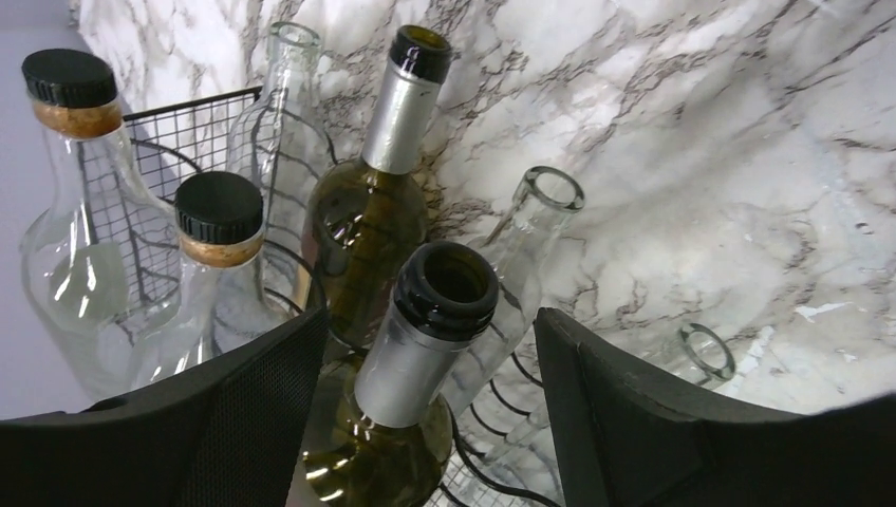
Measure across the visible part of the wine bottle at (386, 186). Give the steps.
True size ≈ 5.6 cm
Edge pixels: (341, 163), (426, 208)
Size in the image = √((426 - 341)² + (208 - 163)²) = 96 px
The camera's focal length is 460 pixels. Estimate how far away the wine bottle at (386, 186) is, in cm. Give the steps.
Distance from the camera = focal length × true size / size in the image = 460 × 5.6 / 96 = 26.8 cm
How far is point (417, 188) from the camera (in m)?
0.274
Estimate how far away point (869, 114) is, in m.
0.171
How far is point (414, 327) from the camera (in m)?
0.121
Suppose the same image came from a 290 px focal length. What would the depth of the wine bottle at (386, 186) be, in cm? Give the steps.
Distance from the camera = focal length × true size / size in the image = 290 × 5.6 / 96 = 16.9 cm
